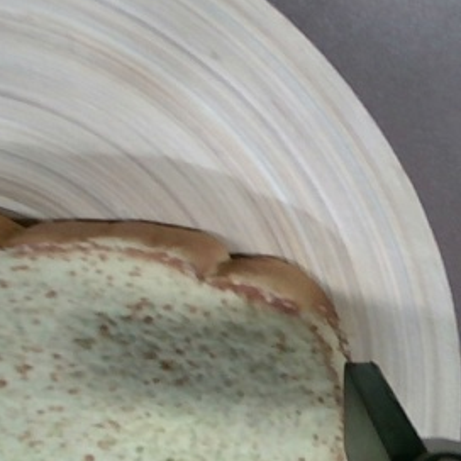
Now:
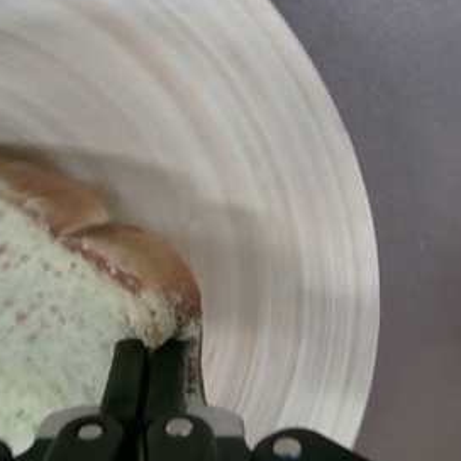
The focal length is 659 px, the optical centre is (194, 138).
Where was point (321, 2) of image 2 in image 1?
[413, 32]
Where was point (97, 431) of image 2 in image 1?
on the gripper
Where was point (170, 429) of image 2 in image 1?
on the gripper
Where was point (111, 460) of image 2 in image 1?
on the gripper
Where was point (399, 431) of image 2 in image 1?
out of view
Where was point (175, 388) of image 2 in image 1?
on the gripper
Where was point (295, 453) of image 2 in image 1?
on the gripper
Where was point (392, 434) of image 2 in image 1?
out of view
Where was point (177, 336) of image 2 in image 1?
on the gripper
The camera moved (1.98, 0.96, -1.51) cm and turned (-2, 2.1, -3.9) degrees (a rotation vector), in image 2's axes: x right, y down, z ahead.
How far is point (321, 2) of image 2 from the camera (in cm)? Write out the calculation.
Same point in image 1: (413, 32)
Lens distortion: small
With the camera's turn undone = (413, 32) rotated by (2, -2.1, 3.9) degrees = (395, 24)
Parallax in x = 395 - 321 = 74 px
Pixels from centre = 395 - 194 = 201 px
Depth = (focal length · move right - pixels from centre · move ahead) / parallax = (659 · 1.98 - 201 · (-1.51)) / 74 = (1304.82 - (-303.51)) / 74 = 1608.33 / 74 = 21.7 cm
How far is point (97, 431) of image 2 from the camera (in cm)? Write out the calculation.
Same point in image 1: it moves with the camera, so can't triangulate
Estimated depth ≈ 11.7 cm
